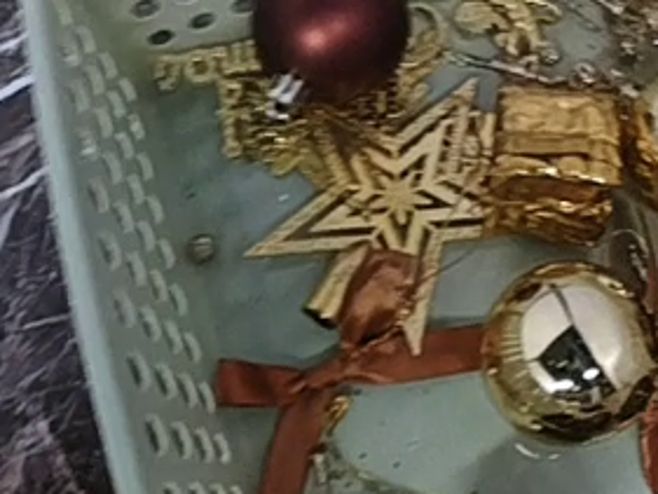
If the gold bauble at x=570, y=338 gets towed away from the middle of the image, which side goes last, left or right? Left
If I want to set a napkin beside the red bauble at x=331, y=22 on the side away from the gold bauble at x=570, y=338, which side of the red bauble at x=331, y=22 is that in the image, right or left? Left
